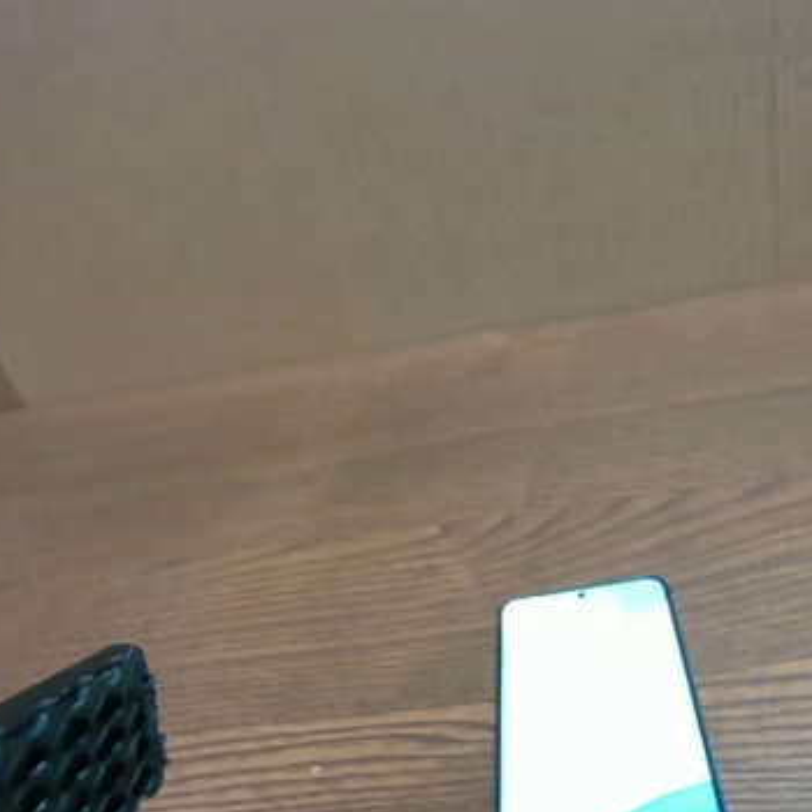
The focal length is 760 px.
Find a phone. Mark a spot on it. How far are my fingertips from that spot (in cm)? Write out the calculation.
Where the fingertips would meet: pixel (514, 686), depth ≈ 9.5 cm
Phone: pixel (604, 750), depth ≈ 26.4 cm
Ahead = object depth - fingertip depth = 26.4 - 9.5 = 16.9 cm
Right of the fingertips ≈ 3.0 cm
Down from the fingertips ≈ 8.2 cm
Distance = √(ahead² + right² + down²) = √(16.9² + 3.0² + 8.2²) = 19.0 cm
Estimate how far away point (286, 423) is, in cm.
54.9
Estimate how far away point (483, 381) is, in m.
0.546
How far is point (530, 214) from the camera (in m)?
0.583
